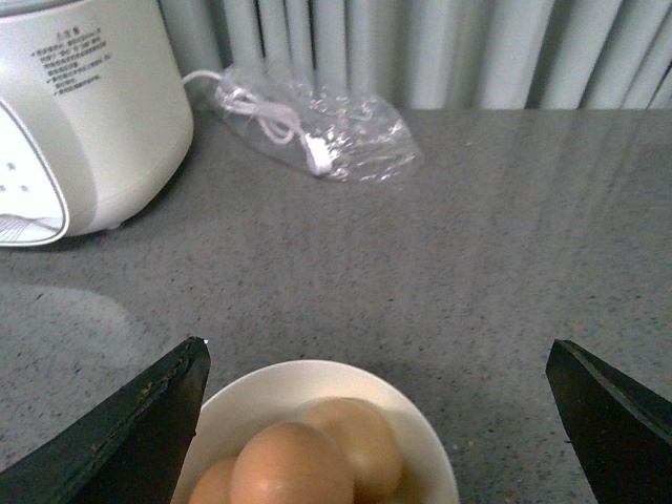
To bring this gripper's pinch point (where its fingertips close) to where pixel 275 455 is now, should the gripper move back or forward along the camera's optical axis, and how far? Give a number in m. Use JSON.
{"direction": "forward", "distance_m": 0.031}

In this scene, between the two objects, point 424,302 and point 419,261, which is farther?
point 419,261

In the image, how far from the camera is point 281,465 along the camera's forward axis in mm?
130

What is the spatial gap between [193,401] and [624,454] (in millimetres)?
87

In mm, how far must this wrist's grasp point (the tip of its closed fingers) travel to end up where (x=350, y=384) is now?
99

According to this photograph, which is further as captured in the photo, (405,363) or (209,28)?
(209,28)

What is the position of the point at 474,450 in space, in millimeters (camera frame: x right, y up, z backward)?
(70, -99, -212)

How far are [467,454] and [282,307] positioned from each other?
14.4cm

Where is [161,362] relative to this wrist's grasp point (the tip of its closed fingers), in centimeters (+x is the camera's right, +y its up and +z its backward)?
(-4.5, 0.0, 1.3)

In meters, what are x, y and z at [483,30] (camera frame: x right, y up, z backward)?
(0.165, 0.255, -0.467)

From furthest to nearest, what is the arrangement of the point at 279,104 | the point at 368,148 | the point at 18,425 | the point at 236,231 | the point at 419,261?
the point at 279,104 > the point at 368,148 > the point at 236,231 > the point at 419,261 > the point at 18,425

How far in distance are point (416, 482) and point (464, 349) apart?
104 millimetres

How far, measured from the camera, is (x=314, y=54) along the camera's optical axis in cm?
47.6

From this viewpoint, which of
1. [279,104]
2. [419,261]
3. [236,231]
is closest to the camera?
[419,261]

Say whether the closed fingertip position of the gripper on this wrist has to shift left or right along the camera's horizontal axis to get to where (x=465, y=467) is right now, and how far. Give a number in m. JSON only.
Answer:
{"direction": "right", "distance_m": 0.056}

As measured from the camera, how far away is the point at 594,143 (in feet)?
1.46

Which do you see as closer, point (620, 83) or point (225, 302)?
point (225, 302)

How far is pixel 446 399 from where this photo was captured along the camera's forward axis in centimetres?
23.4

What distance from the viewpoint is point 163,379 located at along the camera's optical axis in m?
0.08

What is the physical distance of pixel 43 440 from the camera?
0.730ft

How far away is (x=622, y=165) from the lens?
0.41m

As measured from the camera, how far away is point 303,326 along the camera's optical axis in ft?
0.90

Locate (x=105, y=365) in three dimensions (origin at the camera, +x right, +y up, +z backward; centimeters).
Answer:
(-14.2, -6.7, -25.5)

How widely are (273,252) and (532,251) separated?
0.659 feet

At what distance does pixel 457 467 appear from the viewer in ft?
0.68

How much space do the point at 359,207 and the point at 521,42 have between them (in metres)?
0.28

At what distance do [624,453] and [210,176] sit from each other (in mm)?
394
